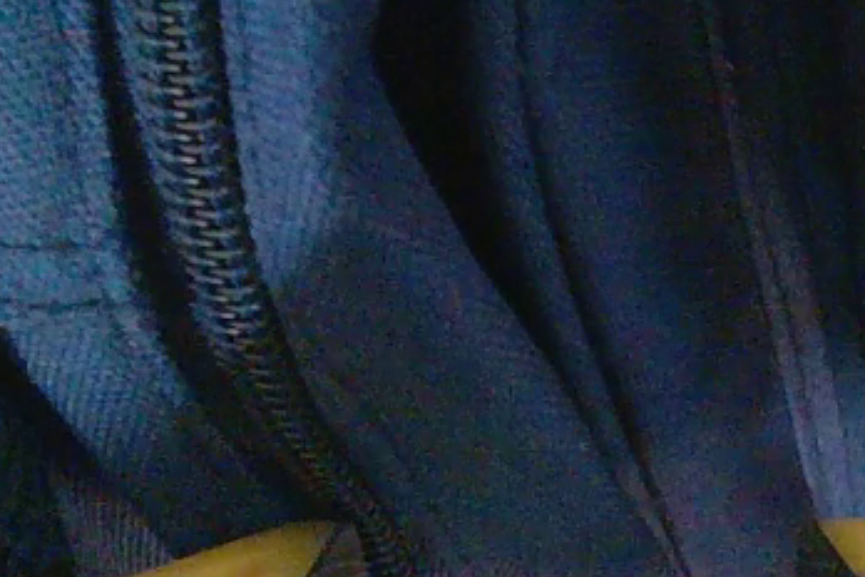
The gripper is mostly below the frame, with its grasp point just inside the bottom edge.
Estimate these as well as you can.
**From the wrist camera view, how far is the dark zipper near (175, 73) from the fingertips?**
Right now, the dark zipper near (175, 73) is 5.9 cm from the gripper tips.

